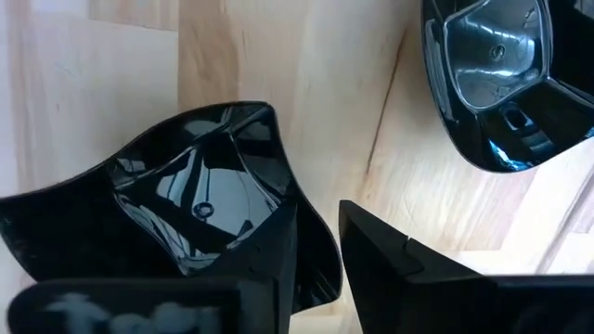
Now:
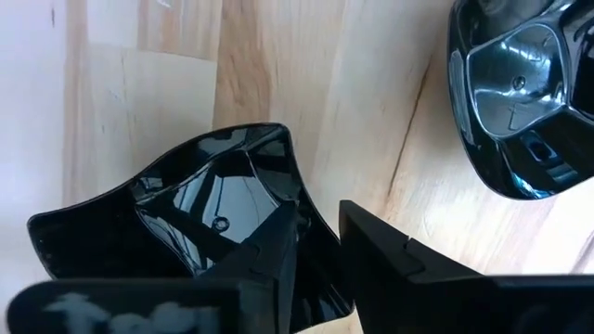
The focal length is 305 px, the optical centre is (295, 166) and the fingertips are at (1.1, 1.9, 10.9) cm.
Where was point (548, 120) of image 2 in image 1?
[527, 90]
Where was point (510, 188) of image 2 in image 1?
[489, 161]
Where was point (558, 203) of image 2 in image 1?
[539, 173]
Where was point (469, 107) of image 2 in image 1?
[446, 79]
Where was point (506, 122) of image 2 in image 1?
[485, 94]
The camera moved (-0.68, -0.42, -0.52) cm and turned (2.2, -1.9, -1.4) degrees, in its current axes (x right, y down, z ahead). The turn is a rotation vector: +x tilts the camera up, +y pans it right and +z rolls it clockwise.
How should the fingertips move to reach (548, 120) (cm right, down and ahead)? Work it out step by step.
In image 1: (527, 90)
Lens distortion: small
With the camera's turn undone = (527, 90) rotated by (-2.2, 1.9, 1.4) degrees = (543, 106)
Parallax in y = 106 - 120 = -14 px
Pixels from centre = 106 - 166 = -60 px
Depth = (focal length * move down - pixels from centre * move ahead) / parallax = (305 * (-0.42) - (-60) * (-0.52)) / (-14) = (-128.1 - 31.2) / (-14) = -159.3 / (-14) = 11.4 cm
Right of the camera ≈ 9.7 cm
Down from the camera ≈ -1.8 cm
Offset = (right, down, depth) - fingertips = (9.7, -1.8, 11.4) - (1.1, 1.9, 10.9) = (8.6, -3.7, 0.5) cm
Between the fingers? no
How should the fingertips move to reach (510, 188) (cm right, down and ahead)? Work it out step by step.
In image 1: (489, 161)
Lens distortion: small
With the camera's turn undone = (489, 161) rotated by (-2.2, 1.9, 1.4) degrees = (504, 178)
Parallax in y = 178 - 188 = -10 px
Pixels from centre = 178 - 166 = 12 px
Depth = (focal length * move down - pixels from centre * move ahead) / parallax = (305 * (-0.42) - 12 * (-0.52)) / (-10) = (-128.1 - (-6.24)) / (-10) = -121.86 / (-10) = 12.2 cm
Right of the camera = (x - centre x) * depth / focal length = (510 - 295) * 12.2 / 305 = 8.6 cm
Down from the camera = (y - centre y) * depth / focal length = (188 - 166) * 12.2 / 305 = 0.9 cm
Offset = (right, down, depth) - fingertips = (8.6, 0.9, 12.2) - (1.1, 1.9, 10.9) = (7.5, -1.0, 1.3) cm
Between the fingers? no
